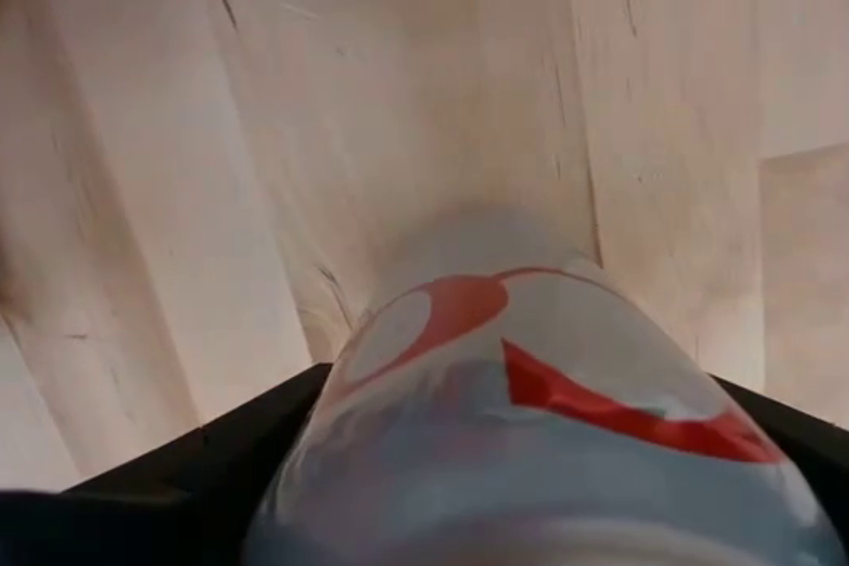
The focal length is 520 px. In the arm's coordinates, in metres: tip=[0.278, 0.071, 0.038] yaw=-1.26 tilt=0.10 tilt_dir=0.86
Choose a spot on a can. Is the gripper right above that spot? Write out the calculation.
Can: at (525, 446)
Going straight down, the gripper lands at: (501, 308)
Offset right in the picture ≈ 0.000 m
Offset up in the picture ≈ 0.017 m, after correcting for the viewing angle (in raw pixels, the point is below the landing spot)
Picture right, in the arm's axes = (cos(yaw), sin(yaw)) = (cos(-1.26), sin(-1.26)) = (0.306, -0.952)
Picture up, in the arm's axes = (-sin(yaw), cos(yaw)) = (0.952, 0.306)
Move = offset right × picture right + offset up × picture up = 0.000 × (0.306, -0.952) + 0.017 × (0.952, 0.306) = (0.016, 0.005) m
Goal = tip + move = (0.278, 0.071) + (0.016, 0.005) = (0.294, 0.076) m
Length of the move = √(0.016² + 0.005²) = 0.017 m
Lined up (within 0.02 m)? 0.017 < 0.02, so yes
